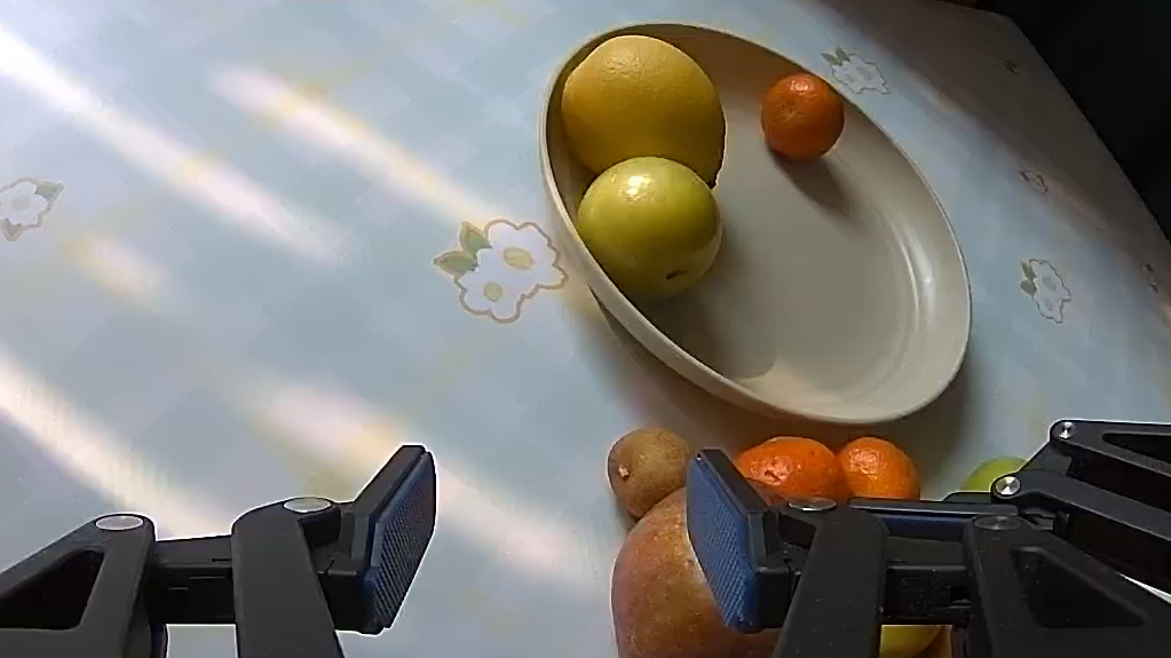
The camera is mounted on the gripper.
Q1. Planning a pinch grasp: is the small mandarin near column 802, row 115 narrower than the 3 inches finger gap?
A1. Yes

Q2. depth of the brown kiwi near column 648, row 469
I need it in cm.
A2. Approx. 23.8 centimetres

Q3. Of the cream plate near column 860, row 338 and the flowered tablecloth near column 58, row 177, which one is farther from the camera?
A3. The cream plate

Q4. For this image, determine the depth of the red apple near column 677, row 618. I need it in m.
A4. Approx. 0.180 metres

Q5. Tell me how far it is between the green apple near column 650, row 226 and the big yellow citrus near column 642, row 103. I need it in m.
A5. Approx. 0.052 metres

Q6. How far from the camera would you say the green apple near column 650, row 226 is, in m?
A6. Approx. 0.266 metres

